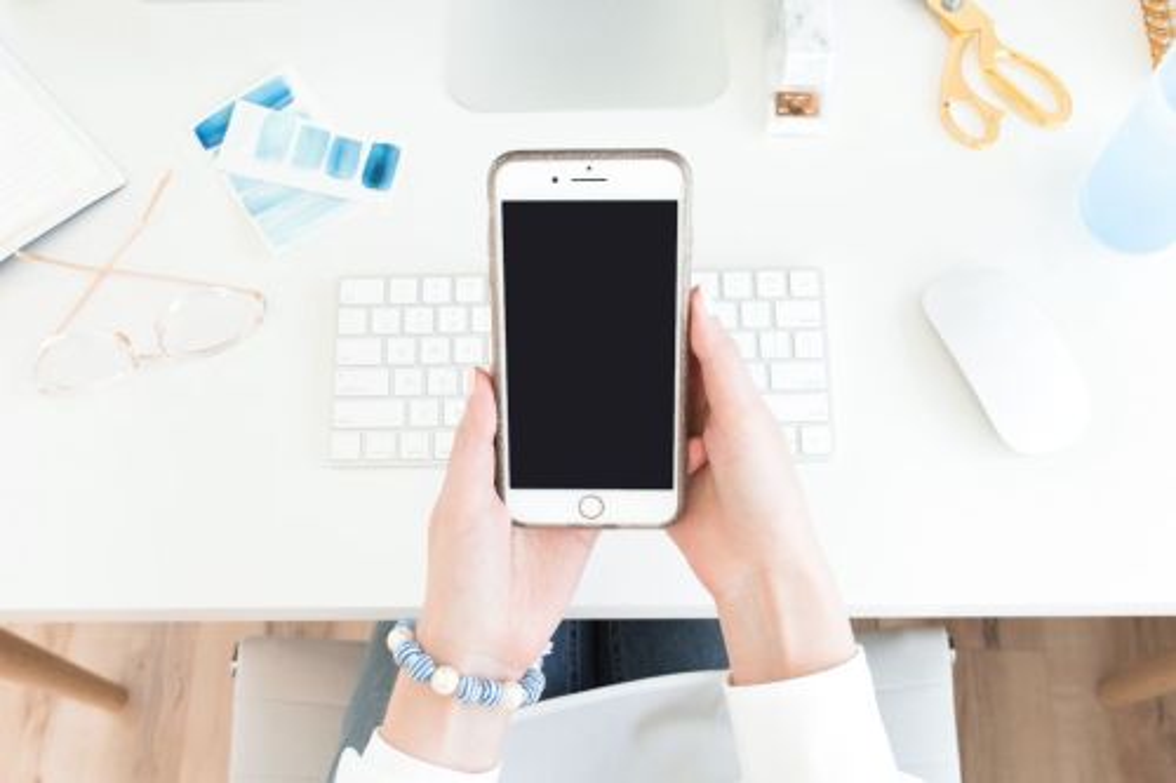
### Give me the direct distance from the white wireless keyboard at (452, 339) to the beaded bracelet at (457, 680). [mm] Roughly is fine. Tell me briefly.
194 mm

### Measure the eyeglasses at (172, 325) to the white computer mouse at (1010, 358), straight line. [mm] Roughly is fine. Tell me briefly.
About 448 mm apart.

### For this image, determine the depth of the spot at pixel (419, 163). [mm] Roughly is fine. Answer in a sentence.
I'd say 980 mm.

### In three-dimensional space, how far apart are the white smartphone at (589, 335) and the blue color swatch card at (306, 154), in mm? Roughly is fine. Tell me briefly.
Roughly 234 mm.

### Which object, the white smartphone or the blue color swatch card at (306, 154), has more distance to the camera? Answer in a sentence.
The more distant is the blue color swatch card.

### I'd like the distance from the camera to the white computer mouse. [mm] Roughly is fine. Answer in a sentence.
It's 915 mm away.

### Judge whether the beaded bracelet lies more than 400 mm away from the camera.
Yep

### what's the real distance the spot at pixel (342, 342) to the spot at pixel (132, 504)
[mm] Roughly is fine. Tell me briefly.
Somewhere around 139 mm.

